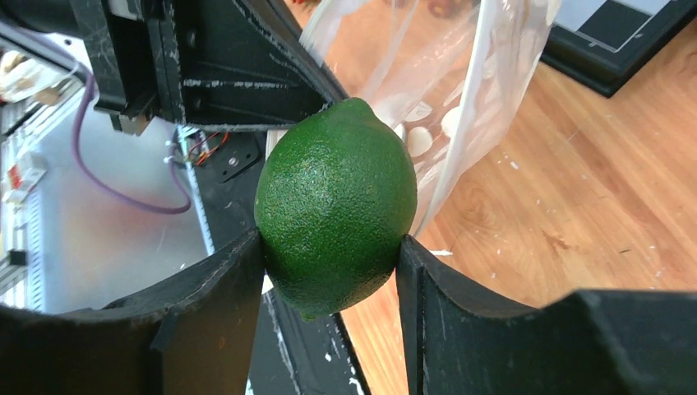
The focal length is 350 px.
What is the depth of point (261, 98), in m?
0.16
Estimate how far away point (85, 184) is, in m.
0.59
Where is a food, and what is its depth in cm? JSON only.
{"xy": [334, 205], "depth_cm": 11.7}
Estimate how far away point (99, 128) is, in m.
0.62
